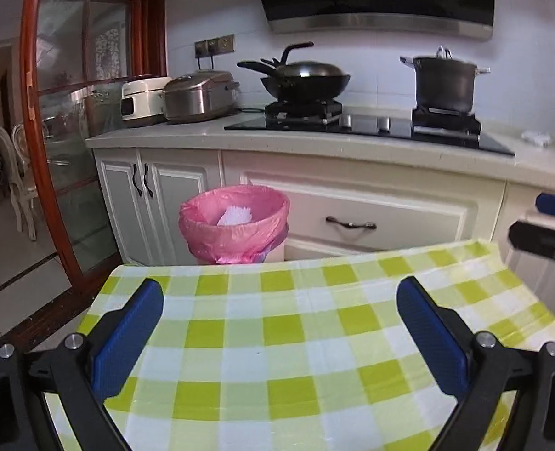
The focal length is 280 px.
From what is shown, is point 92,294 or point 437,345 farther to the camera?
point 92,294

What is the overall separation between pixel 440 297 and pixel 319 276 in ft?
0.72

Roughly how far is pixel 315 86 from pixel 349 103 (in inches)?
15.14

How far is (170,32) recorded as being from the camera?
1.27 meters

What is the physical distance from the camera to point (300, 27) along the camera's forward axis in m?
0.96

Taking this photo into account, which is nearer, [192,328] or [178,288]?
[192,328]

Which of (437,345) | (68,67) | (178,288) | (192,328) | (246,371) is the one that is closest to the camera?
(437,345)

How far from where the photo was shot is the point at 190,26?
3.952 ft

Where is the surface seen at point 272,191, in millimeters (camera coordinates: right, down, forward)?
(-13, -83, 690)

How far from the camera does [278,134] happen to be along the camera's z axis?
2.181 feet

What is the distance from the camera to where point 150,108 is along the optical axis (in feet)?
3.66

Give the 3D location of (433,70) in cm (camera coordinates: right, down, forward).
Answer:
(43.0, -41.6, 60.8)

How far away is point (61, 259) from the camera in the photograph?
44.13 inches

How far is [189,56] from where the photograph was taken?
1290 millimetres

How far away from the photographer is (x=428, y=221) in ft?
1.97

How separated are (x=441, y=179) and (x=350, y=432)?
0.52m

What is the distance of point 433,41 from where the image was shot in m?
0.81

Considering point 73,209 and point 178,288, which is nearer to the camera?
point 178,288

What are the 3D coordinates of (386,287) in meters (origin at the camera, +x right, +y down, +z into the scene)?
(0.186, 0.109, 0.458)

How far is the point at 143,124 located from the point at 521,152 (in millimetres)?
1440

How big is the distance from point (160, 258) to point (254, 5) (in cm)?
123.7

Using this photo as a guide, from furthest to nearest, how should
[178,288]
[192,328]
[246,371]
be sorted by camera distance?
[178,288] > [192,328] > [246,371]

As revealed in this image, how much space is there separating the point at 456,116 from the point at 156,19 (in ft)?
5.26
